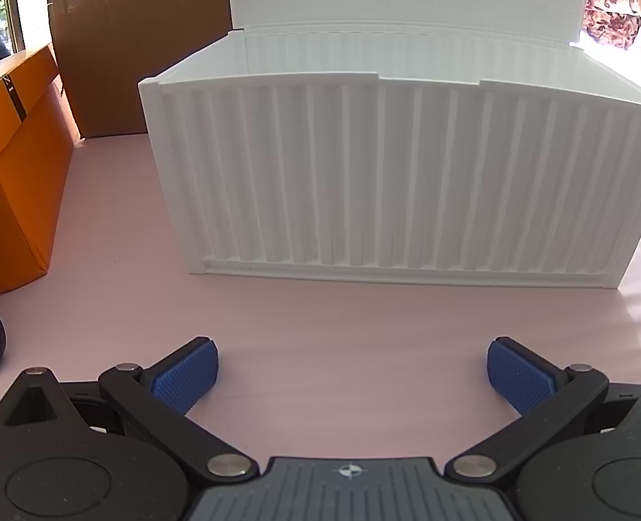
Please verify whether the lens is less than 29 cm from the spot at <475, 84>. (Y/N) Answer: Y.
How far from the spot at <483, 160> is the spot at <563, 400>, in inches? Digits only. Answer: 3.6
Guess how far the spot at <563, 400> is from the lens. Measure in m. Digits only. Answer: 0.075
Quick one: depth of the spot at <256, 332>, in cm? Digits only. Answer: 16.7
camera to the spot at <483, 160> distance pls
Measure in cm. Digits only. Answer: 13.8
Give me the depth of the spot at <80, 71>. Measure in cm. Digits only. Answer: 30.6
